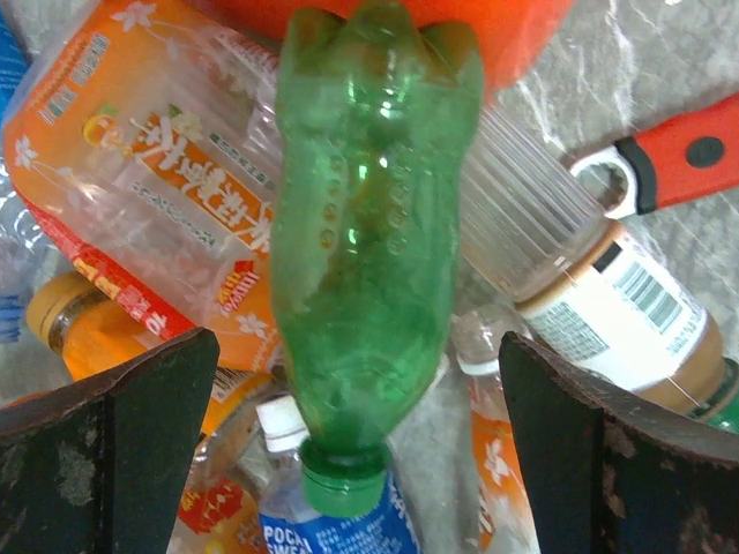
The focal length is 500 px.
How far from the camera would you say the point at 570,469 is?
94 millimetres

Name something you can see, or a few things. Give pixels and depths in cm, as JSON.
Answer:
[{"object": "tall orange plastic bin", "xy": [512, 29], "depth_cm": 15.9}]

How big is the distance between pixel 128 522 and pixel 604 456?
0.09m

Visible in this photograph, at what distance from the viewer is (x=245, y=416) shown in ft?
0.69

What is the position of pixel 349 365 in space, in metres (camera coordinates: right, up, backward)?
(-0.006, -0.025, -0.142)

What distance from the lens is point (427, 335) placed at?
15.2 centimetres

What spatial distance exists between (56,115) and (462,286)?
181 mm

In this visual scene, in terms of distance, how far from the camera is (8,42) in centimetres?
24.5

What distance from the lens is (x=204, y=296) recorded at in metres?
0.20

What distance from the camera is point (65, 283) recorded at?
237 mm

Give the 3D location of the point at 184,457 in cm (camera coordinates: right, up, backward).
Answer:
(-4.6, -4.5, -12.5)

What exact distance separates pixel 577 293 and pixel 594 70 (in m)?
0.11

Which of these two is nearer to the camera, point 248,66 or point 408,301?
point 408,301

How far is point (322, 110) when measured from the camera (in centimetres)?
13.3

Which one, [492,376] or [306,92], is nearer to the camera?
[306,92]

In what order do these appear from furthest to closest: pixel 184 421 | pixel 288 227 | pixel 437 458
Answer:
pixel 437 458, pixel 288 227, pixel 184 421

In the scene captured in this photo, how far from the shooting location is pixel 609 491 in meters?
0.08

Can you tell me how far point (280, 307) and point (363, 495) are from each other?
7.1 centimetres
